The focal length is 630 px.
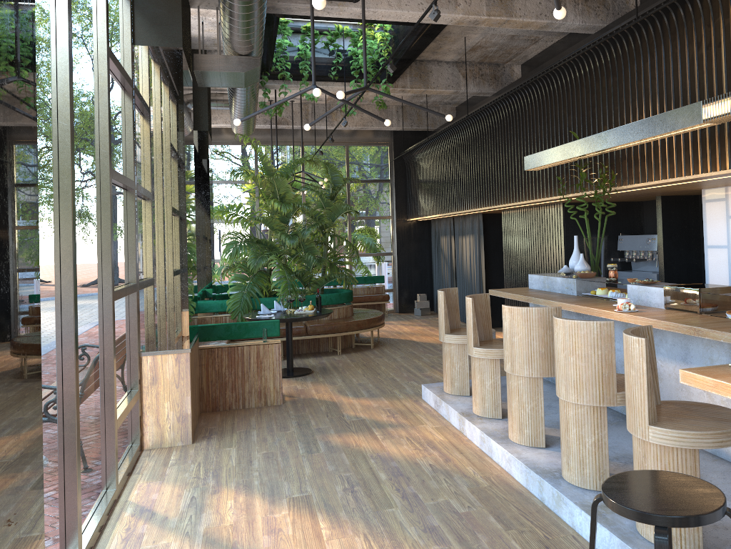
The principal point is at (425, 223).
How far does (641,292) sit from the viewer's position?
486 cm

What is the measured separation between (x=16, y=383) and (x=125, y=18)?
15.0 feet

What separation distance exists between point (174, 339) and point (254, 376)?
4.30 ft

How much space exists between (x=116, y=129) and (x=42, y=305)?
2170mm

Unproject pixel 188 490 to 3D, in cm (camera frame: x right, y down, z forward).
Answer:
(-158, 177, 422)

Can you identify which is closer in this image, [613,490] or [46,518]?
[613,490]

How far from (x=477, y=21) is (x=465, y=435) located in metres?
4.33

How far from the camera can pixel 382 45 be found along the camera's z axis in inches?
326

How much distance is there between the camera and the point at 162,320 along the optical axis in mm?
5164

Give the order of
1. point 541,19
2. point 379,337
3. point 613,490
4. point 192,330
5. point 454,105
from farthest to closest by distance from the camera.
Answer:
point 454,105
point 379,337
point 541,19
point 192,330
point 613,490

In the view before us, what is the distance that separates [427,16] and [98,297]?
434 centimetres

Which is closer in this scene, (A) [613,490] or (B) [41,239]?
(A) [613,490]

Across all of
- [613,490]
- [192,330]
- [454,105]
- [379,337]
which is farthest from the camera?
[454,105]

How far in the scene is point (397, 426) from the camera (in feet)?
18.0

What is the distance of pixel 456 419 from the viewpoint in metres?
5.37

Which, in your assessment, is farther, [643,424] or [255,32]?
[255,32]

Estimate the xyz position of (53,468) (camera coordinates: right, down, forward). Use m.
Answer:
(-1.76, 1.15, 2.99)

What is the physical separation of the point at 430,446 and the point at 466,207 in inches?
229

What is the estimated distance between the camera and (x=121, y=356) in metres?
4.67

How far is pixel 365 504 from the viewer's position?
3.89 meters

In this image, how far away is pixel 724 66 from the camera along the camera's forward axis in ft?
16.0

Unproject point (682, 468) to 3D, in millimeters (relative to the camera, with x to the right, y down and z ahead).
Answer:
(1168, 1114, 2886)

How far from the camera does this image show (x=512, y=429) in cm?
453
